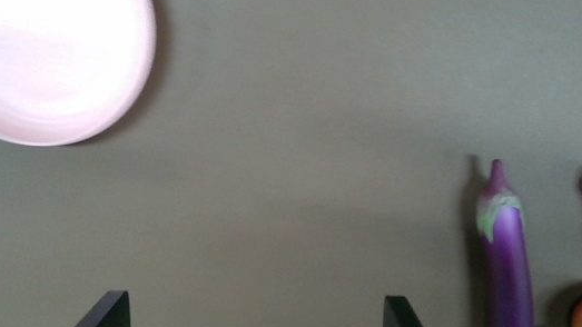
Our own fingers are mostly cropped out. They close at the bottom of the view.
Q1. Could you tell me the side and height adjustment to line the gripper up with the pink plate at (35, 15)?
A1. Left 19.8 centimetres and up 16.4 centimetres

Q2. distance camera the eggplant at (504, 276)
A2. 38.3 centimetres

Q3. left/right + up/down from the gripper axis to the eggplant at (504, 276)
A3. Right 20.7 centimetres and down 6.4 centimetres

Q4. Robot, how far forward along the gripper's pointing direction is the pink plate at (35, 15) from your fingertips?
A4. 20.9 centimetres

